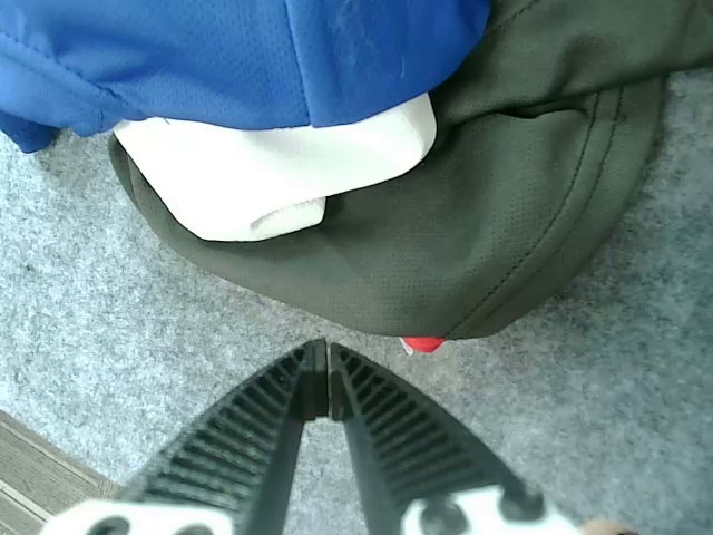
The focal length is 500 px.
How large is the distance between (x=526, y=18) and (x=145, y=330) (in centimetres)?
19.6

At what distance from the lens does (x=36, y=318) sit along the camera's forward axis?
0.25 metres

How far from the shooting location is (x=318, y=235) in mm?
159

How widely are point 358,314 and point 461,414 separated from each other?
0.07m

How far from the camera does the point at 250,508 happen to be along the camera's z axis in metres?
0.08

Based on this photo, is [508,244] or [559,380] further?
[559,380]

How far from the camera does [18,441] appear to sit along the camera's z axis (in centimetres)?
122.8

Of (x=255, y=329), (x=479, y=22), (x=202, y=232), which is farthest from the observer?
(x=255, y=329)

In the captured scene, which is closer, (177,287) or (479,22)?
(479,22)

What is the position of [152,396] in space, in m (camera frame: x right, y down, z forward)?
(-0.093, 0.059, 0.232)

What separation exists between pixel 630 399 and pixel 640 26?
0.373ft

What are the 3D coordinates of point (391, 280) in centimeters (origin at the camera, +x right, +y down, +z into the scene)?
(1.1, 0.3, 14.9)

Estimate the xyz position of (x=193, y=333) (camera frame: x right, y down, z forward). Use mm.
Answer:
(-72, 29, 223)

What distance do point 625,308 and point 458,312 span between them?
6.2 centimetres

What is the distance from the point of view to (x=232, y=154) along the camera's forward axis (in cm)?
14.0

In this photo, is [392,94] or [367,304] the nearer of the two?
[392,94]

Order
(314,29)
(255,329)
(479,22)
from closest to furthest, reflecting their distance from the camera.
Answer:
(314,29), (479,22), (255,329)

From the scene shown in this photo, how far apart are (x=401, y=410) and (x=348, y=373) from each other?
0.064ft

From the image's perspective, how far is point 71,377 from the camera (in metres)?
0.25

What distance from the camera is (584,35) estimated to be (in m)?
0.14

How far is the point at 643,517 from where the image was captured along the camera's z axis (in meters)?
0.17

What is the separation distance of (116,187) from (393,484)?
0.20 meters

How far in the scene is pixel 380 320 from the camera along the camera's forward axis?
0.15m
